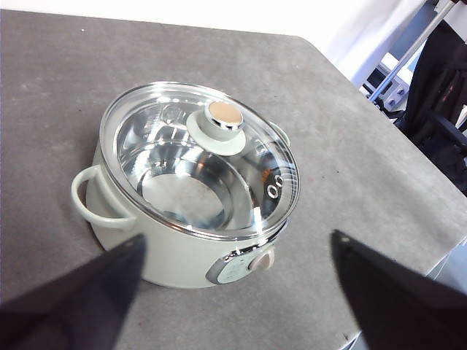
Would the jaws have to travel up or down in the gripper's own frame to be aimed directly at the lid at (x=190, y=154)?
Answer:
It's down in the gripper's frame.
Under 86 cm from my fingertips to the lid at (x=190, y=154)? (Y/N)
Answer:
Y
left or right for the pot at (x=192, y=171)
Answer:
Left, no doubt.
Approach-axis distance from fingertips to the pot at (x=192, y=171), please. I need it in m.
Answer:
Around 0.358 m to go.
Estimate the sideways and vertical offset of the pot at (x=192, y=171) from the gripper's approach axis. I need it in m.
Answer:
You'd move 0.071 m left and 0.099 m down.
